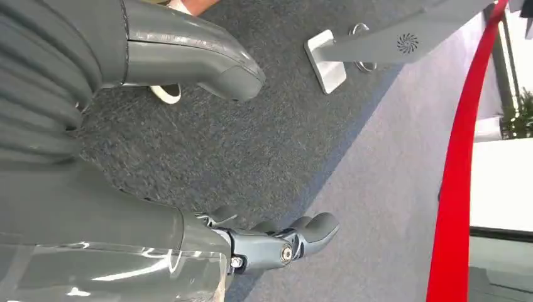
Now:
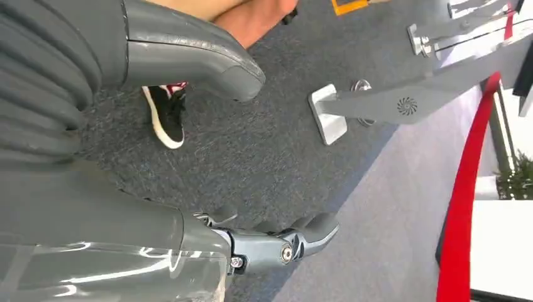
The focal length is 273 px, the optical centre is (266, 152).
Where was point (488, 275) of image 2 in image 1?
[488, 212]
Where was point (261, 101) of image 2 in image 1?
[256, 51]
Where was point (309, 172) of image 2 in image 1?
[310, 122]
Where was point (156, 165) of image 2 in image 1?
[156, 122]
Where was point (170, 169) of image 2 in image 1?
[171, 125]
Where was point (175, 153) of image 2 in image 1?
[173, 109]
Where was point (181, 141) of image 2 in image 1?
[178, 96]
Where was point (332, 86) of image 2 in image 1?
[329, 32]
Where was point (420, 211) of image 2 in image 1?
[422, 155]
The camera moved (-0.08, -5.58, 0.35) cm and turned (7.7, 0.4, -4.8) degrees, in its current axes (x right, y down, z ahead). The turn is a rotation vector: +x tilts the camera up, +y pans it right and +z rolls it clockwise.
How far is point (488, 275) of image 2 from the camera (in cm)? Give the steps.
Match in image 1: (488, 212)
Lens distortion: small
Corrected for the turn = (488, 212) rotated by (-7.7, -0.4, 4.8) degrees = (487, 271)
Disparity in y = 271 − 275 = -4 px, too small to triangulate
Depth by eye ≈ 317.2 cm
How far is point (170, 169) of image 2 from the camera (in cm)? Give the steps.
Match in image 1: (171, 125)
Lens distortion: small
Corrected for the turn = (171, 125) rotated by (-7.7, -0.4, 4.8) degrees = (171, 154)
Disparity in y = 154 − 169 = -15 px
Pixels from centre = 154 − 152 = 2 px
Depth = (focal length × move down − pixels from centre × move ahead) / disparity = (273 × (-5.58) − 2 × 0.35) / (-15) = (-1523.34 − 0.7) / (-15) = -1524.04 / (-15) = 101.6 cm
